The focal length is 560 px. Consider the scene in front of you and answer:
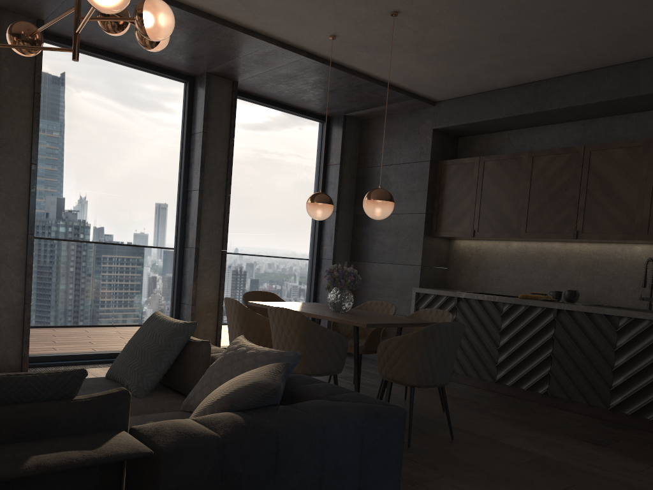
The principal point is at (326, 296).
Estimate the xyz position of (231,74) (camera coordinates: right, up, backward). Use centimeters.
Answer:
(-98, 228, -579)

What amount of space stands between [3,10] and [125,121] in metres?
1.32

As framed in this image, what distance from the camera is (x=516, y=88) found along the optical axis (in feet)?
18.3

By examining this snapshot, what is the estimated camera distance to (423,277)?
6.51 metres

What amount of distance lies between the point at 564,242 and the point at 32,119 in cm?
508

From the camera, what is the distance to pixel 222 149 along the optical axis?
5997 mm

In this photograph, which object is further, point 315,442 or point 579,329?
point 579,329

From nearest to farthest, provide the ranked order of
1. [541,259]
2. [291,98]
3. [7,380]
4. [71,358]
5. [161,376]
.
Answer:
[7,380], [161,376], [71,358], [541,259], [291,98]

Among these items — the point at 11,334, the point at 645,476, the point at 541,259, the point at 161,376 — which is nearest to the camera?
the point at 161,376

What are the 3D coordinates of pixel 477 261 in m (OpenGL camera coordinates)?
(1.74, 0.40, -6.45)

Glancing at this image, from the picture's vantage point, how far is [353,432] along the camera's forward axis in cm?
216

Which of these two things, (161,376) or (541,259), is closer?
(161,376)

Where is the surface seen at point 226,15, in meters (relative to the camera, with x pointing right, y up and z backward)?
(-0.80, 2.24, -4.49)

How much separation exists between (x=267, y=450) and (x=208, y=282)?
4.33m

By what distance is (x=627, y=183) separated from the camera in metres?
4.92

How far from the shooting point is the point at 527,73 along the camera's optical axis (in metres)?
5.24

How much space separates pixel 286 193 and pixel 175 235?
5.13ft

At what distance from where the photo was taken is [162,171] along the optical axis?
587cm

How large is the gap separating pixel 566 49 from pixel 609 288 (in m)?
2.20

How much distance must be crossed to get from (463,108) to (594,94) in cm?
142

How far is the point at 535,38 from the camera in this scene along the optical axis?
4472 millimetres

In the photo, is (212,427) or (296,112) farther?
(296,112)

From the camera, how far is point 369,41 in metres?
4.78
